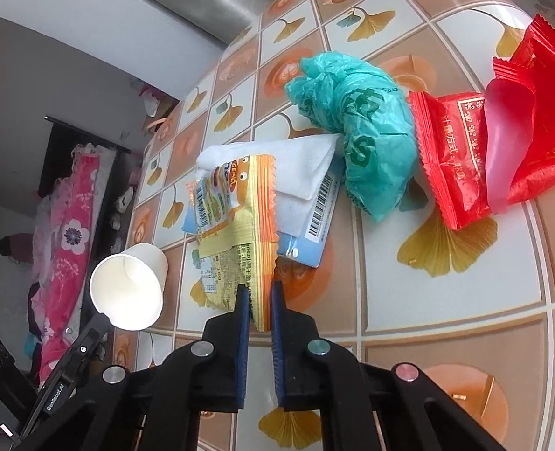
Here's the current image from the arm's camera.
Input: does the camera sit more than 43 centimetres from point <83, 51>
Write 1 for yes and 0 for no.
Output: 1
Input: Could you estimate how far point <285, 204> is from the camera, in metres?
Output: 0.157
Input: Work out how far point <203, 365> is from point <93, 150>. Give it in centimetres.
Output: 242.2
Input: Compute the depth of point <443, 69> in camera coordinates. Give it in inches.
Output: 5.6
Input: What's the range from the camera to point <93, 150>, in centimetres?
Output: 190.1
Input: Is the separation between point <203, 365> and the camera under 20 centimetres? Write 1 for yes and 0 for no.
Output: 1
